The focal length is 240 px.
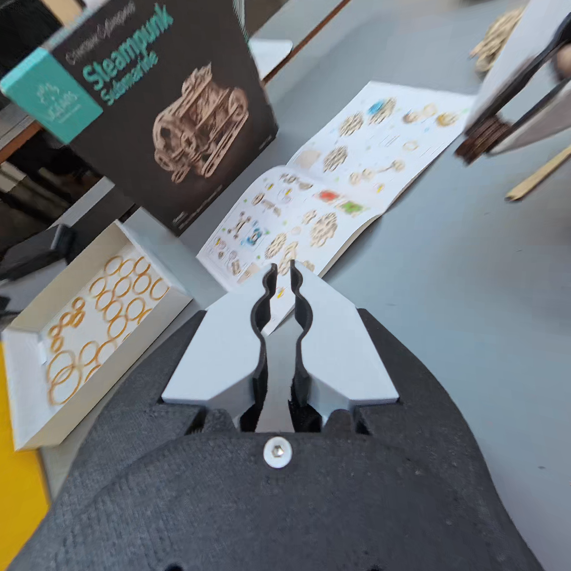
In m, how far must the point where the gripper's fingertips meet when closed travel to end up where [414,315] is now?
0.107

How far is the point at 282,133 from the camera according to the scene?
1.066 ft

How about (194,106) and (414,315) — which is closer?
(414,315)

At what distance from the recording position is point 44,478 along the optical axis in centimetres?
22.1

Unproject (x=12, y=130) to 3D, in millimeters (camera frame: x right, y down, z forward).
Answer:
(-1272, -723, 1115)

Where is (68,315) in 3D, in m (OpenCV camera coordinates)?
(-0.283, 0.039, 0.312)

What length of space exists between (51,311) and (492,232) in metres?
0.491

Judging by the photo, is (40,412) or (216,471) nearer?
(216,471)

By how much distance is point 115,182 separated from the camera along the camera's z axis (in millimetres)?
230

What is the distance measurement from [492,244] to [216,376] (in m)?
0.216

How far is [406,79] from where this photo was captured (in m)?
0.284

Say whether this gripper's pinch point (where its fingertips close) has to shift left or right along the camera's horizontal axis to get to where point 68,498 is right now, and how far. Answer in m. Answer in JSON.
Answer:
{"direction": "left", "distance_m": 0.042}

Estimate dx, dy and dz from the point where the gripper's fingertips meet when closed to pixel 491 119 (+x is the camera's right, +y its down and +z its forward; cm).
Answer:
(8.7, -5.6, -5.2)

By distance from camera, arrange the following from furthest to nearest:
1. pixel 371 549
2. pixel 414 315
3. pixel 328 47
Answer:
pixel 328 47 > pixel 414 315 > pixel 371 549

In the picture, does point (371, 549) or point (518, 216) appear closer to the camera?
point (371, 549)

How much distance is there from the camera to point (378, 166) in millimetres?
242

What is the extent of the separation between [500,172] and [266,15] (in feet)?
12.423

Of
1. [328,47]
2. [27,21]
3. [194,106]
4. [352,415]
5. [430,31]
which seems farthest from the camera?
[27,21]

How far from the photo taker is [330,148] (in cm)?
27.8

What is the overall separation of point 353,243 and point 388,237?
3.1cm

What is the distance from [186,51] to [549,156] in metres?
0.318

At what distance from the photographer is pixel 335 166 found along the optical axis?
0.860 ft

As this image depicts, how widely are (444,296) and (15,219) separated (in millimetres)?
3393

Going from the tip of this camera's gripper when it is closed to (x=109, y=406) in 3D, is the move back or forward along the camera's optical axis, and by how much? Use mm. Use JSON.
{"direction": "back", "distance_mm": 90}

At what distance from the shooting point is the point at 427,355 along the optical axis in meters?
0.165

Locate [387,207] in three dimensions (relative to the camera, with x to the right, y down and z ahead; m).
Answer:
(0.094, -0.072, 0.222)

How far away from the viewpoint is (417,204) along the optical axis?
8.48 inches
